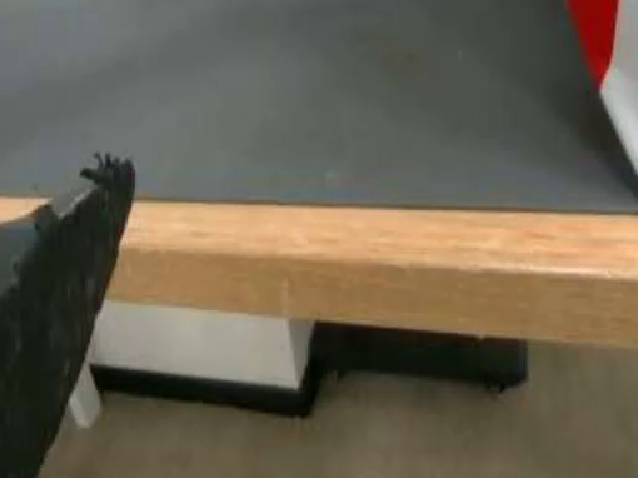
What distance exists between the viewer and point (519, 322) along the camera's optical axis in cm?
23.0

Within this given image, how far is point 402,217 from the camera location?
256mm

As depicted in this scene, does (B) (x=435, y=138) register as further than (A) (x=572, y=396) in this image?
No

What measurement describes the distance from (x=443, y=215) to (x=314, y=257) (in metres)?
0.055

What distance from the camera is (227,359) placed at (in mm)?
1283

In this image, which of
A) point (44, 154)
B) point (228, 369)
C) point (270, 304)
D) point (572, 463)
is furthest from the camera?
point (228, 369)

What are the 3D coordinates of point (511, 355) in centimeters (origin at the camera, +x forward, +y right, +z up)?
(120.5, 37.9, -17.1)

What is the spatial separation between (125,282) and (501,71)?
21.2 centimetres

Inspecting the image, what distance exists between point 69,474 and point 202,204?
44.59 inches

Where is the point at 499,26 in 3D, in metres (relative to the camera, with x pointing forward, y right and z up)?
(0.379, 0.115, 0.102)

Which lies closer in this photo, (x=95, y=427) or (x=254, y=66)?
(x=254, y=66)

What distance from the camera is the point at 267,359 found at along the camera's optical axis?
1251mm

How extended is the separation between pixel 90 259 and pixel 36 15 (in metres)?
0.541

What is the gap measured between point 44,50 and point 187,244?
298 mm

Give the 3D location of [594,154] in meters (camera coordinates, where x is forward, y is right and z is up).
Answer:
(0.261, 0.121, 0.028)

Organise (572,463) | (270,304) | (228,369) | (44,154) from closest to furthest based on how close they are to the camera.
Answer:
(270,304) → (44,154) → (572,463) → (228,369)

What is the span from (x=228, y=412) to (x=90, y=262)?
123.3cm

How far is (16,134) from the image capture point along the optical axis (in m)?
0.378

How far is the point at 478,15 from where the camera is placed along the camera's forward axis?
1.309 ft

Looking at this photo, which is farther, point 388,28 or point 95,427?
point 95,427

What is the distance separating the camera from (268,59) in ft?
1.315

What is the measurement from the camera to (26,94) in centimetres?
42.5

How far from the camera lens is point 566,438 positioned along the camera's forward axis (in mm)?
1117
